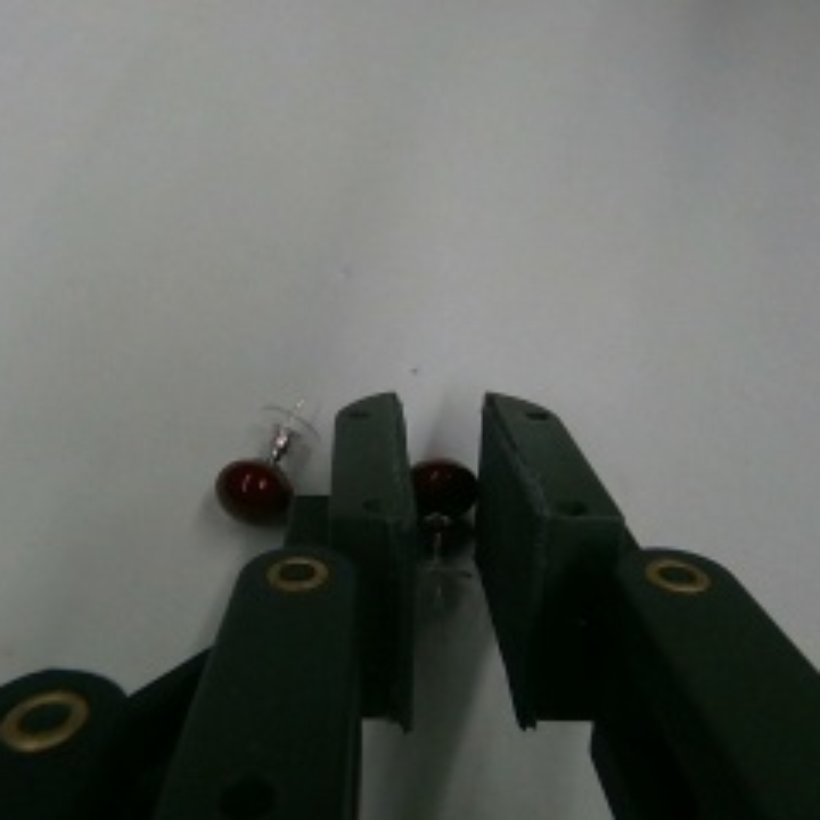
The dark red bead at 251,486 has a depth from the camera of 10.9 centimetres.
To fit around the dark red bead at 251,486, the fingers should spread 1.1 centimetres.
